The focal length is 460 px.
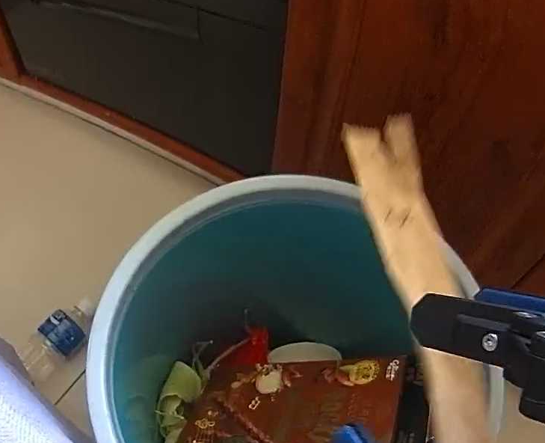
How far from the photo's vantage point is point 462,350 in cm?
13.9

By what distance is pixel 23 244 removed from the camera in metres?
0.738

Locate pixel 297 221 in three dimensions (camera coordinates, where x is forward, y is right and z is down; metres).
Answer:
(0.310, 0.017, 0.000)

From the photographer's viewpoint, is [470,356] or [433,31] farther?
[433,31]

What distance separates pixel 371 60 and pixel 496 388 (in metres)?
0.338

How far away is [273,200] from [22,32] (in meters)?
0.737

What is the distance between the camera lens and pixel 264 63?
21.06 inches

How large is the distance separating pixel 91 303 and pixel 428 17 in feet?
2.025

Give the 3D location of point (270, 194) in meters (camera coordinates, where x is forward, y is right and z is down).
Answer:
(0.288, -0.001, -0.017)

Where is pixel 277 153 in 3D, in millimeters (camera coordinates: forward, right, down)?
(632, 9, -93)

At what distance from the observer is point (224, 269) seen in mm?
331

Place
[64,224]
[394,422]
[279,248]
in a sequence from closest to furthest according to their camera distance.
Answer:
1. [394,422]
2. [279,248]
3. [64,224]

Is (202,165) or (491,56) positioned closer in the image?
(491,56)

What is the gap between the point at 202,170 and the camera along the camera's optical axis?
0.760 metres

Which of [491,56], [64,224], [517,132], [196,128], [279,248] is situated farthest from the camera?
[64,224]

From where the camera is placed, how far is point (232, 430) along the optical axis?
30.7 centimetres

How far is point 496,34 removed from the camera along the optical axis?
352mm

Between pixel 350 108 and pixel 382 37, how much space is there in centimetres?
10.5

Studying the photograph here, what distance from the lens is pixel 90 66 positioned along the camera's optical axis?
72.9cm

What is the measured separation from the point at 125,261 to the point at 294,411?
0.523 ft

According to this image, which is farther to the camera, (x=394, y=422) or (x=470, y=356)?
(x=394, y=422)

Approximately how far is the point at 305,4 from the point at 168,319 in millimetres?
338

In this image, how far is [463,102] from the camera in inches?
16.60
